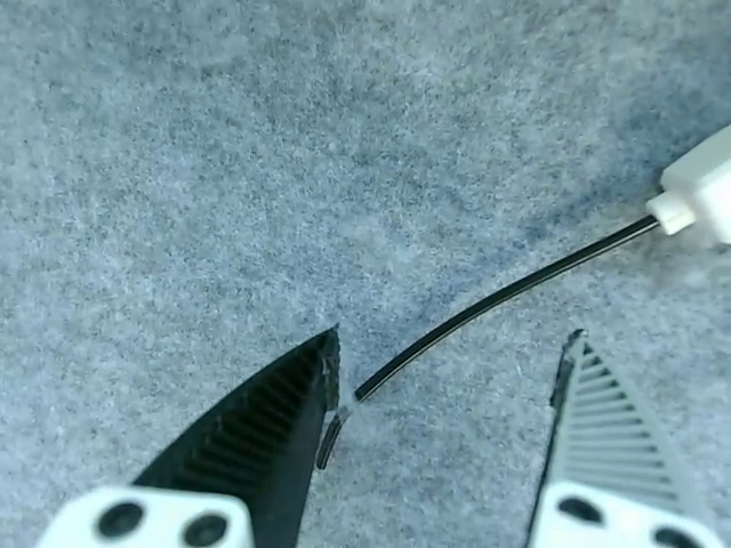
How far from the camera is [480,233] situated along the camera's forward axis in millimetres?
161

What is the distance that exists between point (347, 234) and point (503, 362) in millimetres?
65

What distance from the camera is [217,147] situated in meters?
0.174

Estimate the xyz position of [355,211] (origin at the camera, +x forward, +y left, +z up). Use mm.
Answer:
(168, 2, 21)

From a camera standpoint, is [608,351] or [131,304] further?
[131,304]

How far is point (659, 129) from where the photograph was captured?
14.8 centimetres

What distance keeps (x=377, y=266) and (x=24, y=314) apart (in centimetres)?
14.0

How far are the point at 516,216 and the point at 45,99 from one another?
0.547 ft

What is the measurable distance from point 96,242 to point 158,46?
0.072 m

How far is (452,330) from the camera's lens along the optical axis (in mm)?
163

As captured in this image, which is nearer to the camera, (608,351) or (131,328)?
(608,351)

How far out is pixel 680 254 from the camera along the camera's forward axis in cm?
15.1

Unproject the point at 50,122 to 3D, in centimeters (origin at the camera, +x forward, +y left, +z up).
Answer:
(18.3, 11.0, 5.4)

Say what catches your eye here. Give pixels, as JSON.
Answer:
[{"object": "black cord", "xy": [501, 298]}]

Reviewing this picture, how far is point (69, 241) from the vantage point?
190 millimetres

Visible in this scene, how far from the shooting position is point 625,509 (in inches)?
2.98

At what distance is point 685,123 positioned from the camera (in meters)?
0.147
